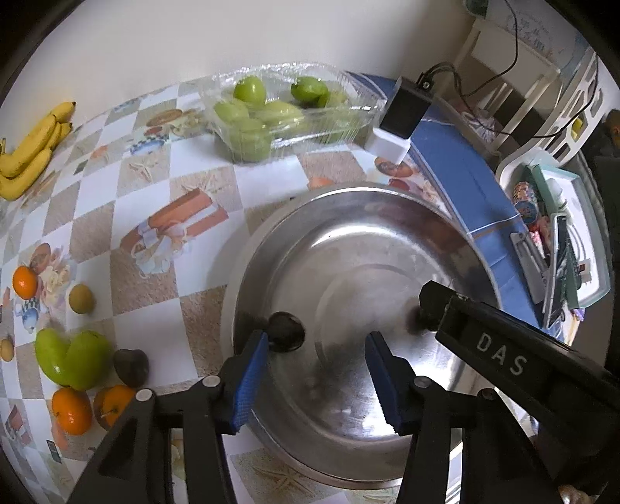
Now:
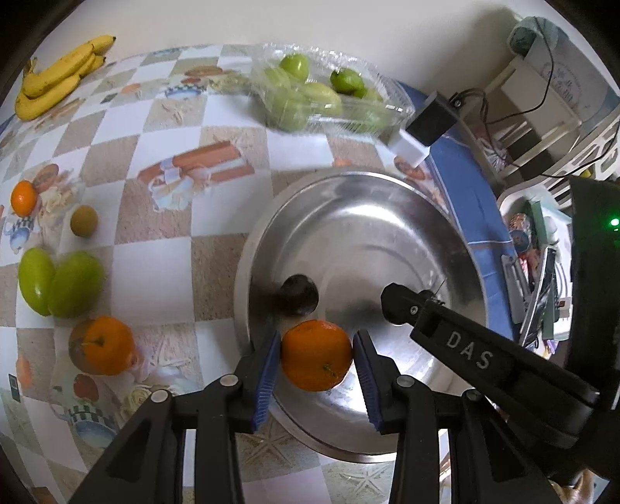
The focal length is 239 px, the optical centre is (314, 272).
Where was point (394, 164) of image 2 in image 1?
[375, 168]
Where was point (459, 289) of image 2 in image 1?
[468, 288]
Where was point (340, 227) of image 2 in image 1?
[326, 254]
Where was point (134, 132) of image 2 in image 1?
[109, 199]
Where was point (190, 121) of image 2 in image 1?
[158, 176]
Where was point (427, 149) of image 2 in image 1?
[407, 142]
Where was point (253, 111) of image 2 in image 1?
[218, 150]
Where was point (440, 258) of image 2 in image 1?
[442, 259]
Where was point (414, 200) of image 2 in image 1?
[402, 205]
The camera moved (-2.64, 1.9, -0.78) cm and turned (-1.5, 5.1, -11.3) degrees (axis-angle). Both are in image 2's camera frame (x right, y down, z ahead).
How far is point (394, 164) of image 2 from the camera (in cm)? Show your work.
Match in image 1: (375, 168)
Lens distortion: too large to triangulate
Depth by eye ≈ 25.4 cm
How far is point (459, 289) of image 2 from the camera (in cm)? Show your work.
Match in image 1: (468, 288)
Lens distortion: too large to triangulate
Depth by eye ≈ 21.5 cm
